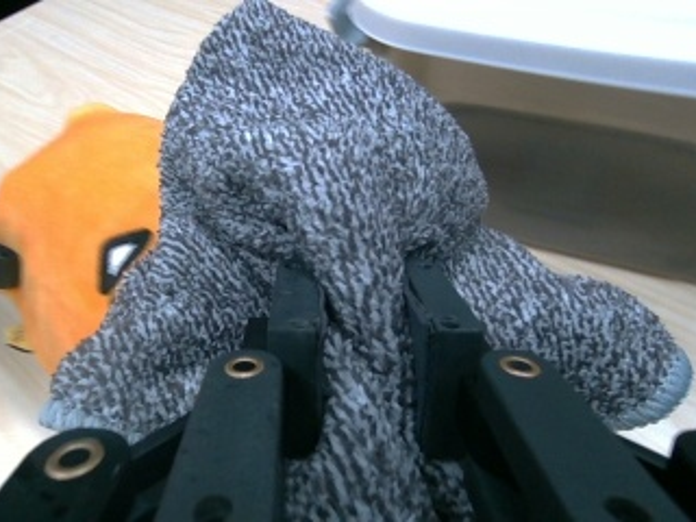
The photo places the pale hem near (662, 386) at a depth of 9.9cm.
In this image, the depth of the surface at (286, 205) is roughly 9.0cm.
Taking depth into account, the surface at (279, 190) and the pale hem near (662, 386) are 8.6cm apart.
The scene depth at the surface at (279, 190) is 9.0cm.
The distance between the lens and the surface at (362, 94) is 10.4cm.
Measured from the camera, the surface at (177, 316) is 9.3cm away.
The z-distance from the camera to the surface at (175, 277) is 9.7cm.
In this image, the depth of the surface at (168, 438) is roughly 6.6cm.
